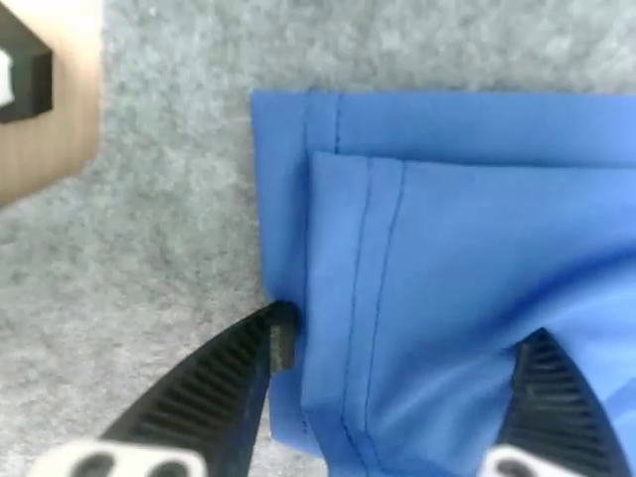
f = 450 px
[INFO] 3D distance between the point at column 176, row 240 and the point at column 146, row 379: 2.1 inches
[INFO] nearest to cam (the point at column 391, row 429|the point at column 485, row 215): The point at column 485, row 215
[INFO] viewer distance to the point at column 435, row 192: 3.8 inches
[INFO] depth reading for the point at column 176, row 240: 4.3 inches
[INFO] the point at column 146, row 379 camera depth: 5.4 inches
